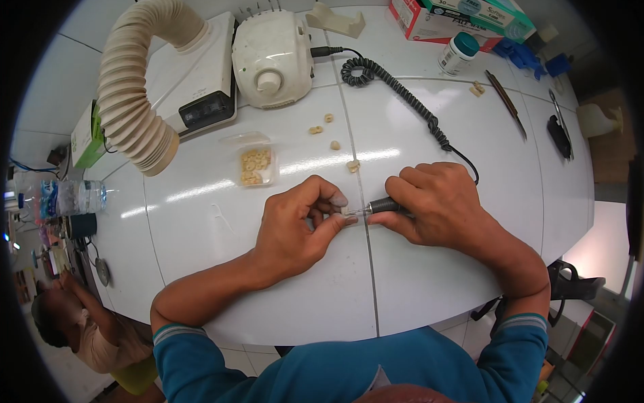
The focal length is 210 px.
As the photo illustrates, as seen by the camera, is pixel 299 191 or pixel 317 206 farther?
pixel 317 206

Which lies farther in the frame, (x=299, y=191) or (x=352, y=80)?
(x=352, y=80)

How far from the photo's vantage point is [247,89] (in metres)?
0.231

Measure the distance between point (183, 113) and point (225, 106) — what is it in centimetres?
6.7

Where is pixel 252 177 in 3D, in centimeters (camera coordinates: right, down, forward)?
(-9.7, -3.3, 27.9)

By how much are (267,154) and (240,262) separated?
149 mm

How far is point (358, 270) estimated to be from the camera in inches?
10.94

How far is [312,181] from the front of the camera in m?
0.221

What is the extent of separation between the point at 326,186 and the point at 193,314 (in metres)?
0.274

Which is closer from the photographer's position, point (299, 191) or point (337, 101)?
point (299, 191)

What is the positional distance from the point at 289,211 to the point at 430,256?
212 millimetres

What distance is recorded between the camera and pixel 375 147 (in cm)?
27.0

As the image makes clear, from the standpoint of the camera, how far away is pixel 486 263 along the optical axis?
205 millimetres

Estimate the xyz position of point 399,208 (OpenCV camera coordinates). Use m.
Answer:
(0.093, 0.008, 0.237)

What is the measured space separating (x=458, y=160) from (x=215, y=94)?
0.351m

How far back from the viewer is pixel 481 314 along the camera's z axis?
93.1cm

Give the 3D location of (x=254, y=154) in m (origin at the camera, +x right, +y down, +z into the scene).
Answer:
(-0.095, -0.067, 0.277)

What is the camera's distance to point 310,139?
27.5 centimetres

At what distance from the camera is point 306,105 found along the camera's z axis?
275 millimetres

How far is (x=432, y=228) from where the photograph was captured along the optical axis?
205mm

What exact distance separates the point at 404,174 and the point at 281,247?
167mm
